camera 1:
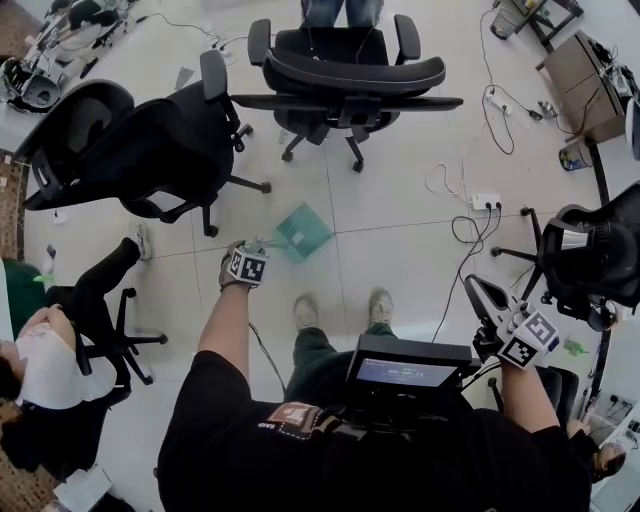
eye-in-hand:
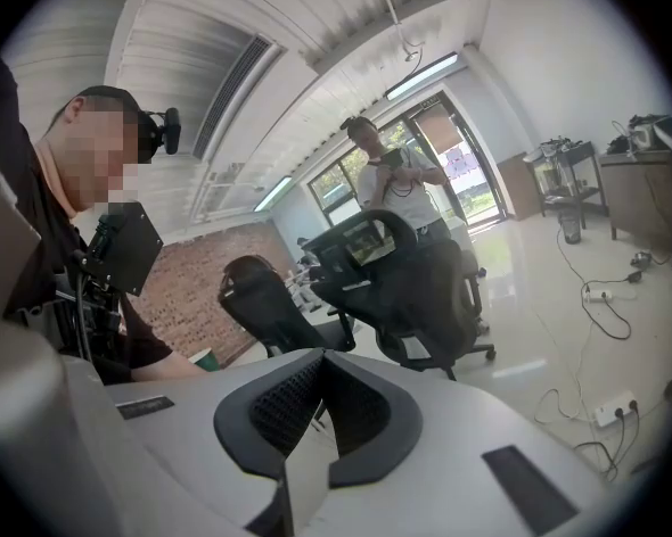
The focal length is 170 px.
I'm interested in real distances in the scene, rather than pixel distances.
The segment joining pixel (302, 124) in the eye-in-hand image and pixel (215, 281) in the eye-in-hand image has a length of 14.9 ft.
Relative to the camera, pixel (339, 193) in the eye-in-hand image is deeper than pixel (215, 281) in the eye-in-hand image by 3.4 ft.
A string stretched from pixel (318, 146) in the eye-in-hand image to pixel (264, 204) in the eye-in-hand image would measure 7.4 ft.
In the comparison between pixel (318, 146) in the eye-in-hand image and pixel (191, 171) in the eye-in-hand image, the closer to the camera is pixel (191, 171) in the eye-in-hand image.
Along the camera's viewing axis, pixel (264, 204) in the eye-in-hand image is 14.8 ft out.
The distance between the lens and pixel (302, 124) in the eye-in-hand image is 9.7 ft.
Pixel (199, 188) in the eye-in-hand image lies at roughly 9.1 ft from the camera.
